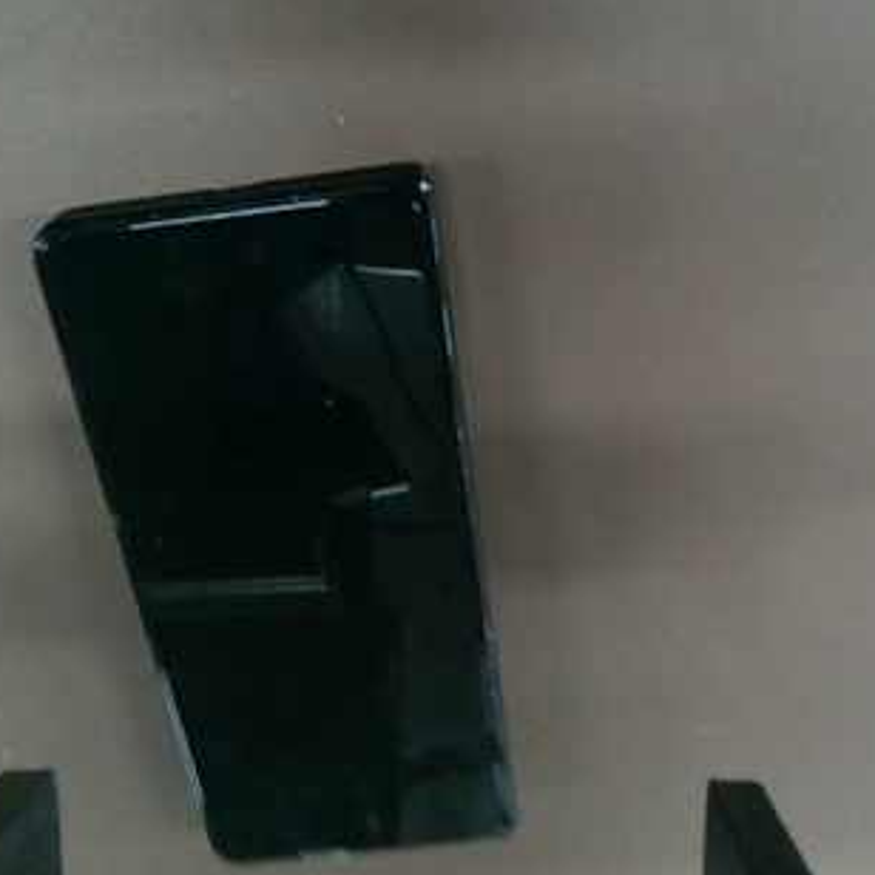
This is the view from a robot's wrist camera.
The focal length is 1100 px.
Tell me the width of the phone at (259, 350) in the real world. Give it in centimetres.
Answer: 7 centimetres
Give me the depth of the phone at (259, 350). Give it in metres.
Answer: 0.20 metres
